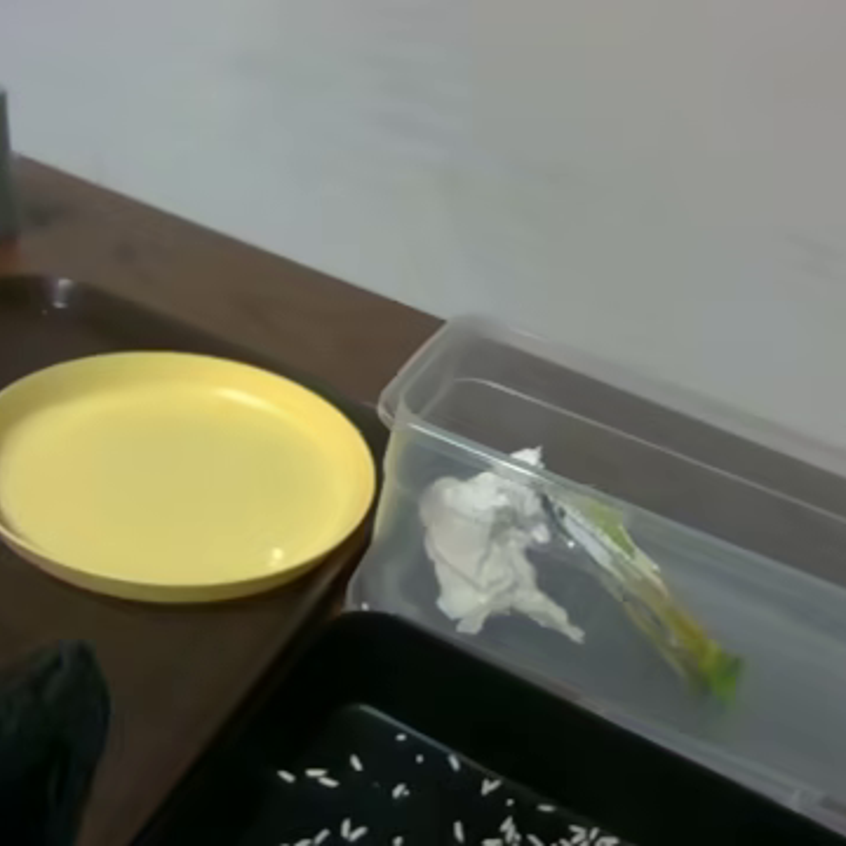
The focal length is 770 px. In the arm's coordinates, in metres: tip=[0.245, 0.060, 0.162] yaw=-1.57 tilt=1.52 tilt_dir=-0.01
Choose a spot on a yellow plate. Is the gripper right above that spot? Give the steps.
Yellow plate: at (168, 473)
Spot straight below the gripper: below the image
Offset right in the image ≈ -0.115 m
Offset up in the image ≈ 0.247 m
Image right, in the arm's axes = (cos(yaw), sin(yaw)) = (cos(-1.57), sin(-1.57)) = (0.001, -1.000)
Image up, in the arm's axes = (-sin(yaw), cos(yaw)) = (1.000, 0.001)
Move = offset right × image right + offset up × image up = -0.115 × (0.001, -1.000) + 0.247 × (1.000, 0.001) = (0.247, 0.115) m
New position = tip + move = (0.245, 0.060) + (0.247, 0.115) = (0.492, 0.175) m
Distance to move = √(0.247² + 0.115²) = 0.272 m
Lined up (within 0.02 m)? 0.272 ≥ 0.02, so no
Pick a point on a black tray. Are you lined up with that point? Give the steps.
Black tray: at (381, 682)
Spot straight below the gripper: below the image
Offset right in the image ≈ 0.003 m
Offset up in the image ≈ 0.140 m
Image right, in the arm's axes = (cos(yaw), sin(yaw)) = (cos(-1.57), sin(-1.57)) = (0.001, -1.000)
Image up, in the arm's axes = (-sin(yaw), cos(yaw)) = (1.000, 0.001)
Move = offset right × image right + offset up × image up = 0.003 × (0.001, -1.000) + 0.140 × (1.000, 0.001) = (0.140, -0.003) m
New position = tip + move = (0.245, 0.060) + (0.140, -0.003) = (0.385, 0.057) m
Distance to move = √(0.140² + (-0.003)²) = 0.140 m
Lined up (within 0.02 m)? 0.140 ≥ 0.02, so no
